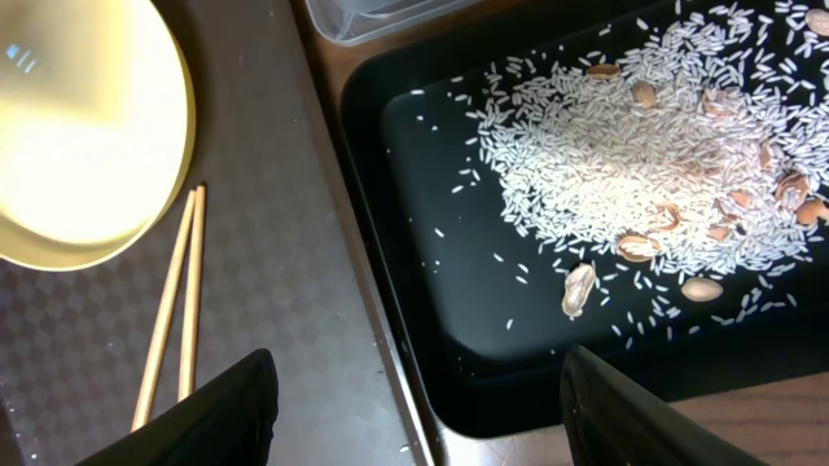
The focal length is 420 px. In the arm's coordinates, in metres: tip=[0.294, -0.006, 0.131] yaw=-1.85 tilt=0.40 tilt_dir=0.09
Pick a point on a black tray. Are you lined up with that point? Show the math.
Black tray: pixel (487, 366)
Going straight down, the gripper lands at: (449, 281)
Error right in the picture ~ 0.021 m
Error up in the picture ~ -0.047 m
Picture right, in the arm's axes = (cos(yaw), sin(yaw)) = (cos(-1.85), sin(-1.85)) = (-0.276, -0.961)
Picture up, in the arm's axes = (-sin(yaw), cos(yaw)) = (0.961, -0.276)
Move = error right * picture right + error up * picture up = 0.021 * (-0.276, -0.961) + (-0.047) * (0.961, -0.276) = (-0.051, -0.007) m
Goal = tip + move = (0.294, -0.006) + (-0.051, -0.007) = (0.243, -0.013) m
Length of the move = sqrt((-0.051)**2 + (-0.007)**2) = 0.051 m
Lined up (within 0.02 m)? 0.051 >= 0.02, so no
